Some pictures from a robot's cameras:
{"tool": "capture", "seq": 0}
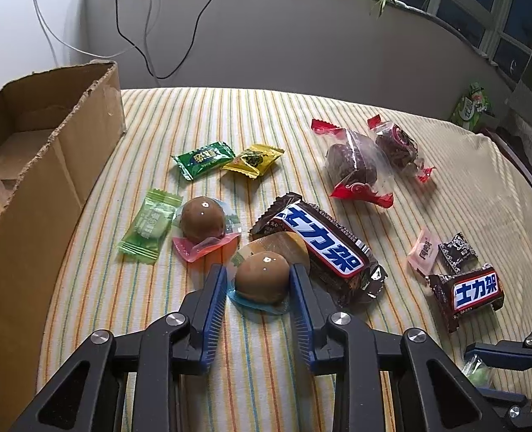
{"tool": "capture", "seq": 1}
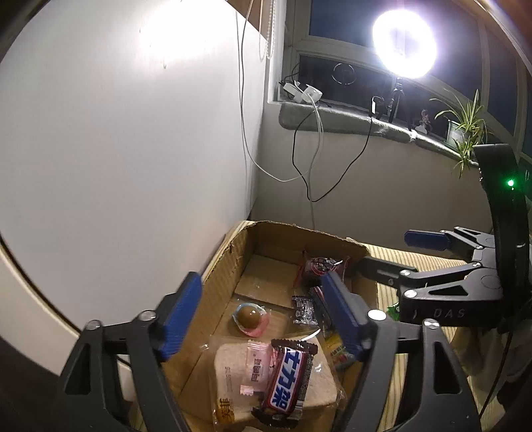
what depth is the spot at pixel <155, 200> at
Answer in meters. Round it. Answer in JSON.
{"estimate_m": 0.18}
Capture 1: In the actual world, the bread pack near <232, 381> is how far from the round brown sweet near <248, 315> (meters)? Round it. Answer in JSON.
{"estimate_m": 0.09}
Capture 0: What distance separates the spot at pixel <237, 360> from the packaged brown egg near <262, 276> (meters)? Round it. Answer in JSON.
{"estimate_m": 0.04}
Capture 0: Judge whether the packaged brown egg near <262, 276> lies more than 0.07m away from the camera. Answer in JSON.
{"estimate": true}
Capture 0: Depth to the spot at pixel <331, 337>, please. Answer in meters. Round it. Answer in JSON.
{"estimate_m": 0.08}
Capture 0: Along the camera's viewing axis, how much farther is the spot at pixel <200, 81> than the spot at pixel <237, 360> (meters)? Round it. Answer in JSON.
{"estimate_m": 0.44}
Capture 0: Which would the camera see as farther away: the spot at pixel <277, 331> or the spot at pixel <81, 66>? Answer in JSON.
{"estimate": "spot at pixel <81, 66>"}
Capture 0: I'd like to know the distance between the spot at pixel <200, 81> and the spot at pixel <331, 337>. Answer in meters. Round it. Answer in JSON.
{"estimate_m": 0.62}
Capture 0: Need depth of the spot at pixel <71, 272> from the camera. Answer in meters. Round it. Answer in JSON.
{"estimate_m": 0.11}
